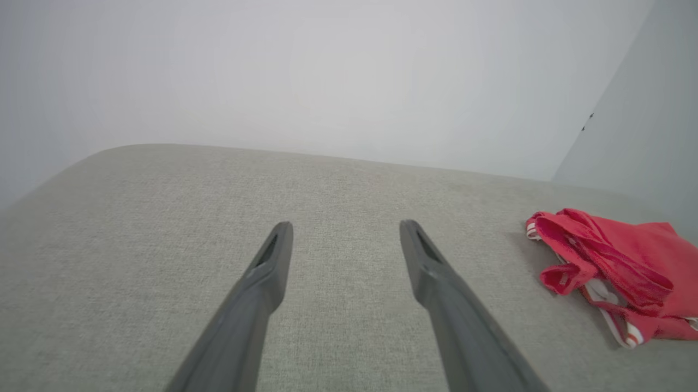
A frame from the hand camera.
[request] From where the camera stands, is the garment seen at (611, 267) or the spot at (163, 177) closer?
[reply] garment seen at (611, 267)
[request] What's the depth of the spot at (500, 135) in this frame? Use cm.
[reply] 67.1
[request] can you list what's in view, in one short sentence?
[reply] there's a crumpled red cloth with striped parts on a grey surface, two dark gripper fingers, and pale walls behind.
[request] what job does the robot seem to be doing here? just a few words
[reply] probably picking up or folding cloth
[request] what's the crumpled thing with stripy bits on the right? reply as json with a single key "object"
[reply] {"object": "cloth or garment"}
